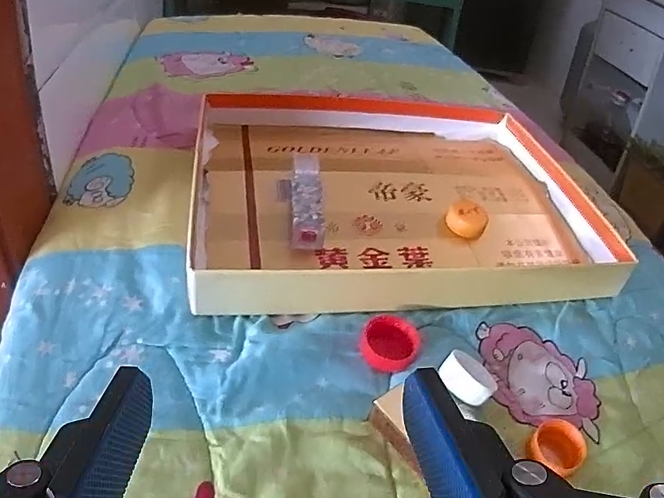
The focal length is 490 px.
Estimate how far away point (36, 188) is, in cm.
31.4
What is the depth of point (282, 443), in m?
0.207
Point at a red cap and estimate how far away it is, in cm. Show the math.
Position in the image: (390, 343)
Edges: (362, 330), (416, 359)
Span in pixels = sqrt((416 - 362)^2 + (359 - 330)^2) = 61 px
Physical span: about 3.3 cm
Depth = focal length * physical span / span in pixels = 490 * 3.3 / 61 = 26.5 cm
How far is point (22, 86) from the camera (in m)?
0.279
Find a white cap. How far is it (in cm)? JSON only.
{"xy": [469, 377], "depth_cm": 21.7}
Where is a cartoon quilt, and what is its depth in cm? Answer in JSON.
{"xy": [211, 419], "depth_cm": 21.4}
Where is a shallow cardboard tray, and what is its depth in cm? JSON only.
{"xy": [402, 288], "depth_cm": 26.0}
